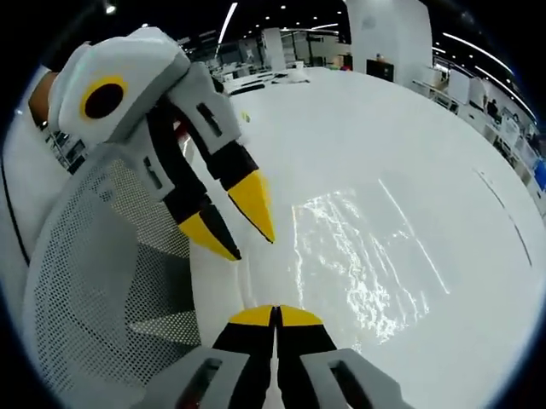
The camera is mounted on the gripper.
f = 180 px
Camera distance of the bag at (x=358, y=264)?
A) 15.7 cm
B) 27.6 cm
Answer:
A
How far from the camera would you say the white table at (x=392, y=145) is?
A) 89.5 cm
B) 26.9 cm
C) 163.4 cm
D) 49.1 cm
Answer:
B
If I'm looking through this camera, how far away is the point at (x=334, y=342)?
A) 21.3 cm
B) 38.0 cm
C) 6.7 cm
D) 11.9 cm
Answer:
D
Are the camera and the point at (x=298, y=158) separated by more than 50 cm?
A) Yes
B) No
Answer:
B
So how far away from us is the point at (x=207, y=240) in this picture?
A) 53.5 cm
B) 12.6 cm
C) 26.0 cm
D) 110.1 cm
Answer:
B
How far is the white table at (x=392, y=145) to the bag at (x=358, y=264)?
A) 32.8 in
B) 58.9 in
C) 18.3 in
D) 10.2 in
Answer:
D
